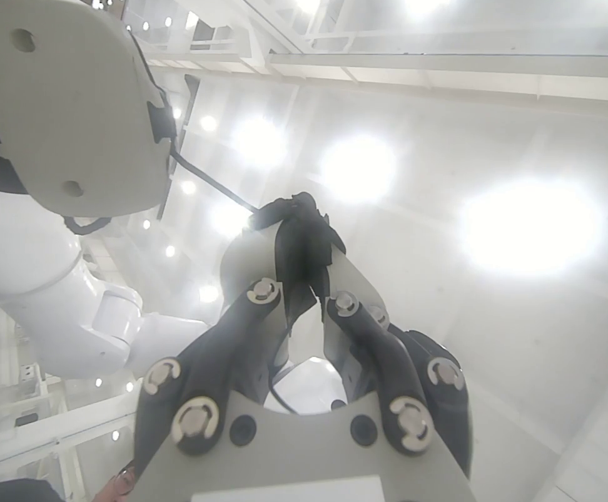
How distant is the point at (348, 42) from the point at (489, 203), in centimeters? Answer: The distance is about 342.0 centimeters.
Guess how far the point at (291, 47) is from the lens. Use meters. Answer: Its depth is about 4.863 meters.
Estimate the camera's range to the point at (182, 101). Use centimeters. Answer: Roughly 651.1 centimeters.
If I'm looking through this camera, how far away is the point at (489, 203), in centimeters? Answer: Depth: 386.8 centimeters.
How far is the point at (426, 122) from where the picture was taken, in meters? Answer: Looks like 4.062 meters.
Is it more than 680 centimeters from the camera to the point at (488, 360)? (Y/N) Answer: N
